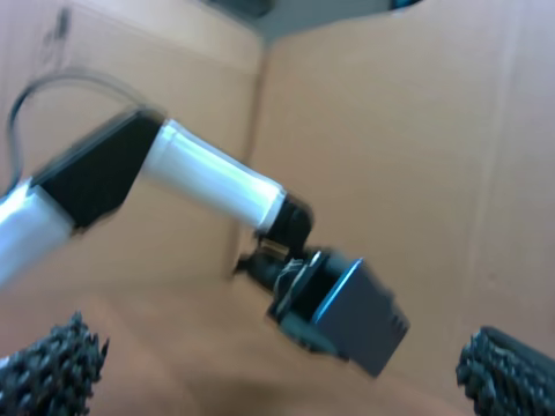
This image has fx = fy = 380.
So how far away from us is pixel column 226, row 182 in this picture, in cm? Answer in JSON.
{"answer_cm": 43.3}
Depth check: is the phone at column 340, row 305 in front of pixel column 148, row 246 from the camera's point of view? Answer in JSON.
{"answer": true}
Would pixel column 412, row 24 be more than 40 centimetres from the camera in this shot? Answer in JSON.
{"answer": true}
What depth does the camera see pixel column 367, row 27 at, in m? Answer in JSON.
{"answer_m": 0.841}
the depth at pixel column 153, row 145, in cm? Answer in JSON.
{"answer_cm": 37.8}
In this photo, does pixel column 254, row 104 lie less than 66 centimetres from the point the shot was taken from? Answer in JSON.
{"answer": false}
